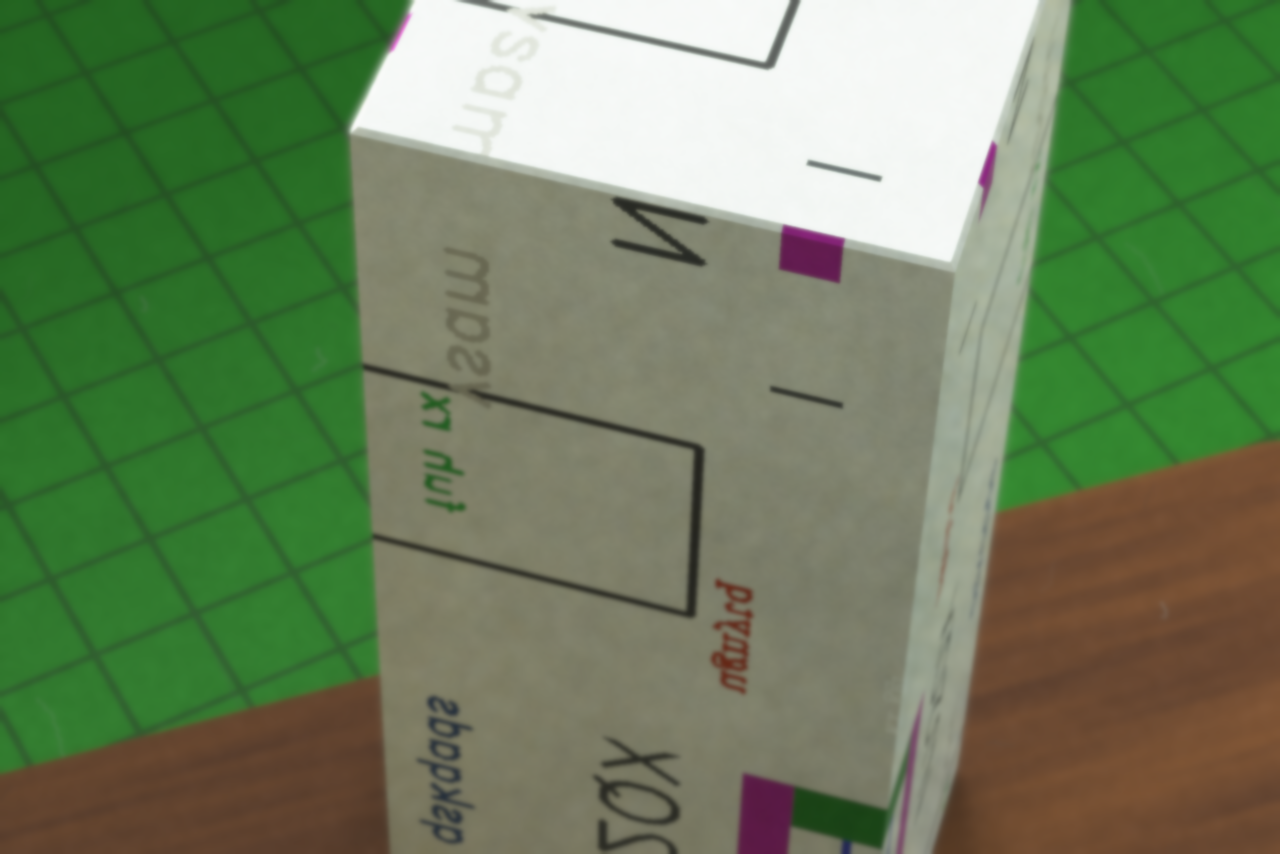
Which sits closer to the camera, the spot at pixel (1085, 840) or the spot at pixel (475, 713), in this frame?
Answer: the spot at pixel (475, 713)
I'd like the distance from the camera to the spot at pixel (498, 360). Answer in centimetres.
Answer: 46 centimeters
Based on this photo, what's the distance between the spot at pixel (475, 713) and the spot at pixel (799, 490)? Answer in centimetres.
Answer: 8 centimeters
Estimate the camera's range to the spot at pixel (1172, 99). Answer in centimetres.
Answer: 74 centimeters
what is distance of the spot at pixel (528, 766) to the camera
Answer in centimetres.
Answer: 53 centimeters
